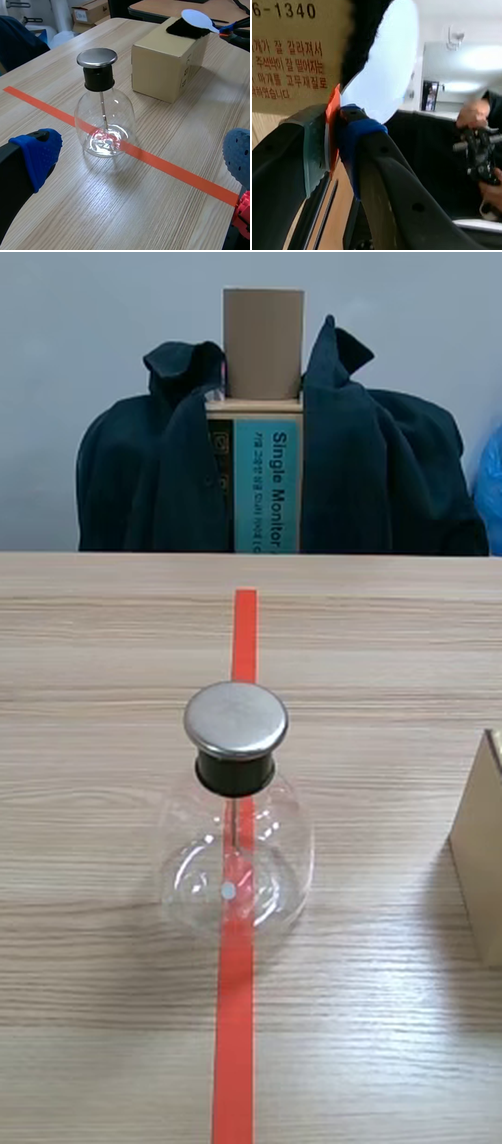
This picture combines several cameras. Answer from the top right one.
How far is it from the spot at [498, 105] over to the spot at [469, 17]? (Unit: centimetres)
167.8
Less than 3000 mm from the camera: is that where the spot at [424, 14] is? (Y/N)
Y
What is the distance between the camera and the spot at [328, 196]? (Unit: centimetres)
52.6
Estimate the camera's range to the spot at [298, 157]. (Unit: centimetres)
9.4
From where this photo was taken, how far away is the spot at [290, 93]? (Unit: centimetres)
14.9
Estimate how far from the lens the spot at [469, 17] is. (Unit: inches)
89.0
